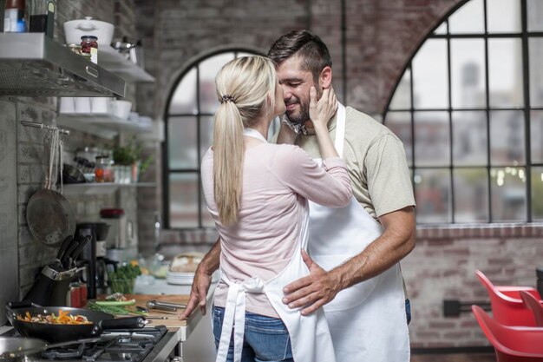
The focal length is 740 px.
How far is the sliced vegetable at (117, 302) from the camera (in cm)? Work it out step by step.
Edges: (95, 303), (135, 301)
True span ≈ 18.3 cm
Span in pixels = √((135 − 95)² + (303 − 301)²) = 40 px
Distance from the camera = focal length × true span / span in pixels = 740 × 18.3 / 40 = 338.6 cm
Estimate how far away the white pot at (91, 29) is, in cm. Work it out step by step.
Edges: (63, 28), (114, 31)
True span ≈ 24.6 cm
Span in pixels = √((114 − 63)² + (31 − 28)²) = 51 px
Distance from the camera = focal length × true span / span in pixels = 740 × 24.6 / 51 = 356.9 cm
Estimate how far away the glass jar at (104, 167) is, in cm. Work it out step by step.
Edges: (104, 155), (104, 182)
True span ≈ 15.1 cm
Span in pixels = 182 − 155 = 27 px
Distance from the camera = focal length × true span / span in pixels = 740 × 15.1 / 27 = 413.9 cm
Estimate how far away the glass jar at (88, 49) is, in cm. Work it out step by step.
Edges: (92, 35), (92, 62)
True span ≈ 11.2 cm
Span in pixels = 62 − 35 = 27 px
Distance from the camera = focal length × true span / span in pixels = 740 × 11.2 / 27 = 307.0 cm
